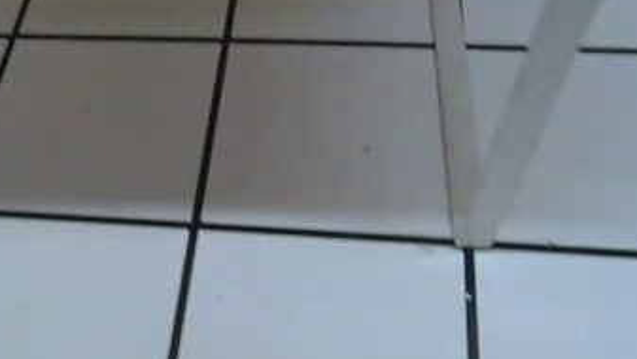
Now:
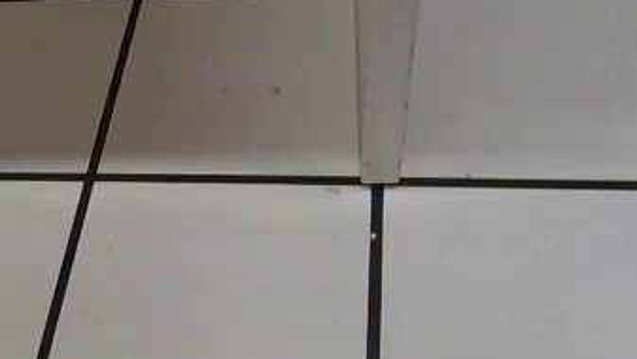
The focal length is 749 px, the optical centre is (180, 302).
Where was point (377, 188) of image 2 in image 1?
[468, 250]
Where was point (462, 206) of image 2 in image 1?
[547, 272]
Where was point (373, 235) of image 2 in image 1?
[468, 295]
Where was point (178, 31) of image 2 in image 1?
[267, 82]
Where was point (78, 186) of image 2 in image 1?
[183, 234]
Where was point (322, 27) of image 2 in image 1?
[405, 87]
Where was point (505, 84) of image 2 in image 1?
[580, 154]
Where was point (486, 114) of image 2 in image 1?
[564, 183]
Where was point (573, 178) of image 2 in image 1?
out of view
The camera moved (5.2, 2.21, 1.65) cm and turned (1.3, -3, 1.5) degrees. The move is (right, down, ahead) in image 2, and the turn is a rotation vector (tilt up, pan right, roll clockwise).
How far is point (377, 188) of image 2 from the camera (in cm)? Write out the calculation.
In image 1: (468, 250)
Lens distortion: small
Corrected for the turn = (468, 250) rotated by (-1.3, 3, -1.5) degrees = (512, 258)
Disparity in x = 512 - 377 = 135 px
Pixels from centre = 512 - 180 = 332 px
Depth = (focal length × move right - pixels from centre × move ahead) / disparity = (749 × 5.2 - 332 × 1.65) / 135 = (3894.8 - 547.8) / 135 = 3347 / 135 = 24.8 cm
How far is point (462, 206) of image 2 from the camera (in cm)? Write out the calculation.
In image 1: (547, 272)
Lens distortion: small
Corrected for the turn = (547, 272) rotated by (-1.3, 3, -1.5) degrees = (596, 278)
Disparity in x = 596 - 462 = 134 px
Pixels from centre = 596 - 180 = 416 px
Depth = (focal length × move right - pixels from centre × move ahead) / disparity = (749 × 5.2 - 416 × 1.65) / 134 = (3894.8 - 686.4) / 134 = 3208.4 / 134 = 23.9 cm
